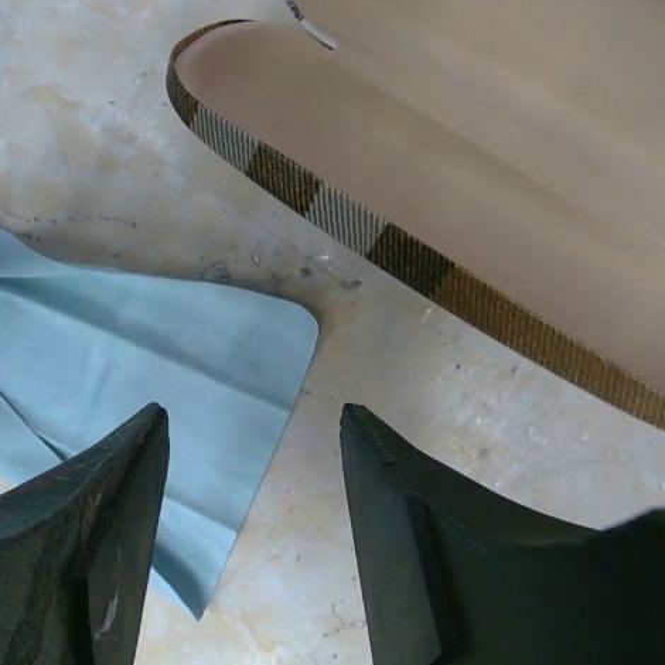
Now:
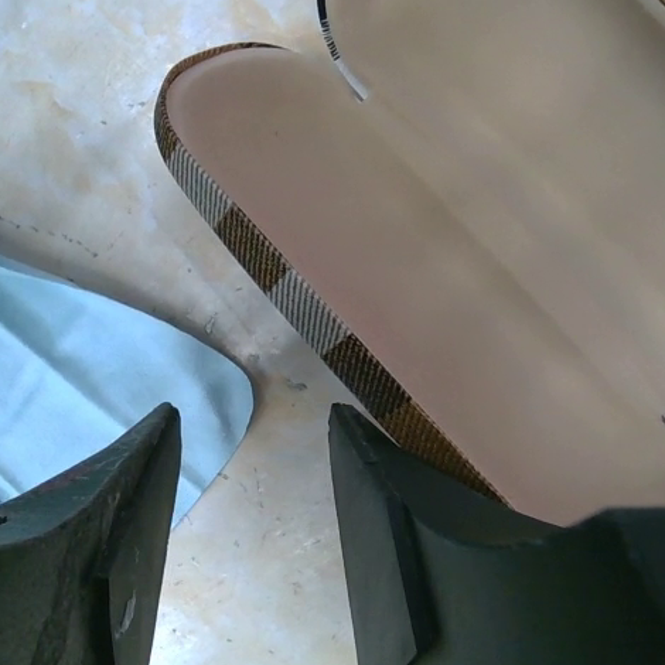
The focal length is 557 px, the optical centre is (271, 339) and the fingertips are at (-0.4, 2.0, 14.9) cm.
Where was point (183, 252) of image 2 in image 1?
[215, 196]
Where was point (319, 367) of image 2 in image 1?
[365, 265]
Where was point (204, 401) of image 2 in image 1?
[269, 331]
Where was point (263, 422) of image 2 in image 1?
[331, 329]
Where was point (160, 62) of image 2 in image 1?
[150, 34]
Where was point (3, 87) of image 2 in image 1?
[11, 99]
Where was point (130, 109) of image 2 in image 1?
[134, 83]
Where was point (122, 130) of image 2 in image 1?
[131, 104]
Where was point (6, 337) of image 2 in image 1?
[67, 325]
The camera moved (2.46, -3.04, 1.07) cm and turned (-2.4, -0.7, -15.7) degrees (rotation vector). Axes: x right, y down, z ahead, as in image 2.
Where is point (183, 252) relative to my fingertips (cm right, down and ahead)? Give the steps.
Match in image 1: (215, 196)
Lens distortion: small
Corrected for the turn = (215, 196) rotated by (2.4, 0.7, 15.7) degrees = (266, 162)
Shift in y = 162 − 252 = -90 px
Pixels from centre = 162 − 339 = -177 px
Depth = (focal length × move down − pixels from centre × move ahead) / shift = (557 × (-3.04) − (-177) × 1.07) / (-90) = (-1693.28 − (-189.39)) / (-90) = -1503.89 / (-90) = 16.7 cm
Right of the camera = (x − centre x) × depth / focal length = (183 − 271) × 16.7 / 557 = -2.6 cm
Down from the camera = (y − centre y) × depth / focal length = (252 − 339) × 16.7 / 557 = -2.6 cm
From the fingertips = (right, down, depth) − fingertips = (-2.6, -2.6, 16.7) − (-0.4, 2.0, 14.9) = (-2.2, -4.6, 1.8) cm
Would the fingertips close on that exact spot? no
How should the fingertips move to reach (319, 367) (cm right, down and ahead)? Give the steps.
Match in image 1: (365, 265)
Lens distortion: small
Corrected for the turn = (365, 265) rotated by (2.4, 0.7, 15.7) degrees = (392, 271)
Shift in y = 271 − 367 = -96 px
Pixels from centre = 271 − 339 = -68 px
Depth = (focal length × move down − pixels from centre × move ahead) / shift = (557 × (-3.04) − (-68) × 1.07) / (-96) = (-1693.28 − (-72.76)) / (-96) = -1620.52 / (-96) = 16.9 cm
Right of the camera = (x − centre x) × depth / focal length = (319 − 271) × 16.9 / 557 = 1.5 cm
Down from the camera = (y − centre y) × depth / focal length = (367 − 339) × 16.9 / 557 = 0.8 cm
From the fingertips = (right, down, depth) − fingertips = (1.5, 0.8, 16.9) − (-0.4, 2.0, 14.9) = (1.9, -1.2, 2.0) cm
Would the fingertips close on that exact spot? no
